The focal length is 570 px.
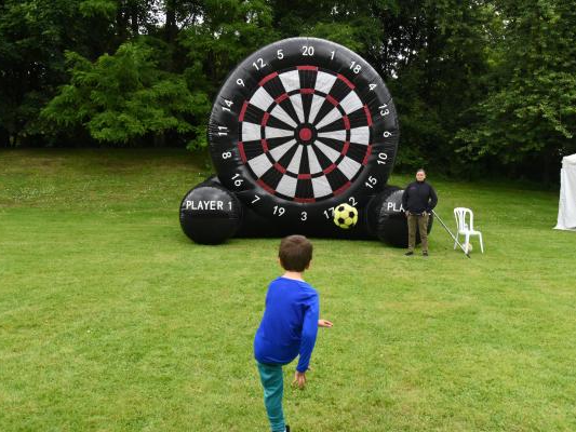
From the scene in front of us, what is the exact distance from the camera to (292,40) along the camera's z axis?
9031 mm

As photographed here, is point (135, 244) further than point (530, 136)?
No

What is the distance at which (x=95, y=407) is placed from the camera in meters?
3.34

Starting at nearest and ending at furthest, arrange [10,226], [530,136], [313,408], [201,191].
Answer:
[313,408], [201,191], [10,226], [530,136]

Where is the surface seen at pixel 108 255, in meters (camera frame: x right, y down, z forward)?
(-2.51, 0.55, 8.01)

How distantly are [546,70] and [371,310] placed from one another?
14.0 meters

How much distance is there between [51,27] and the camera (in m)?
17.7

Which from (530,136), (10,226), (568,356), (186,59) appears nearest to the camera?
(568,356)

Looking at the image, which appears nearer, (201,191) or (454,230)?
(201,191)

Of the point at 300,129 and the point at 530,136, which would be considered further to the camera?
the point at 530,136

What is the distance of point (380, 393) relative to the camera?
140 inches

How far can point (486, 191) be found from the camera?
18.8 m

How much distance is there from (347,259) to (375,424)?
470cm

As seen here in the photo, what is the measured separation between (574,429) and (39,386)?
3.18 meters

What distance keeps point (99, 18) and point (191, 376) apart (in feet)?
60.2

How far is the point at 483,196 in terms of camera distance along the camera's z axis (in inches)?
696

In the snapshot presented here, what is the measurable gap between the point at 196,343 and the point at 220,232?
14.6ft

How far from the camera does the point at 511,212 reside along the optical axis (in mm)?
14885

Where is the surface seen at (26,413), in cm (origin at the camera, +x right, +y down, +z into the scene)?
(-149, 112, 328)

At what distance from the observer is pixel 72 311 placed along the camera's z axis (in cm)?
520

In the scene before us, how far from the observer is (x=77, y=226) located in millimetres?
11200

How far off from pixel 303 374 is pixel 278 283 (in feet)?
1.44

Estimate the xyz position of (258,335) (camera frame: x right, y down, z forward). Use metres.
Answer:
(-0.14, 0.59, 2.82)
